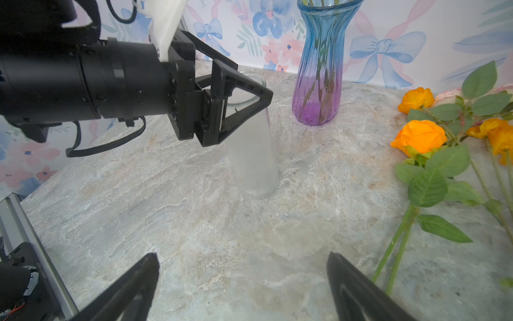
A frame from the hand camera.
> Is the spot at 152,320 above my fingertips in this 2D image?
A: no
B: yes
A
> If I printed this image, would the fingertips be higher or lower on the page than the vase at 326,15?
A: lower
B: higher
A
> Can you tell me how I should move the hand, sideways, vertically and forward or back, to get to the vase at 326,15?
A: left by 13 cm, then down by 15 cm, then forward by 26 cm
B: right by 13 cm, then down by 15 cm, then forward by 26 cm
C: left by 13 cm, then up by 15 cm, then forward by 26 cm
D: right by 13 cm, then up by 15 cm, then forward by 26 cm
D
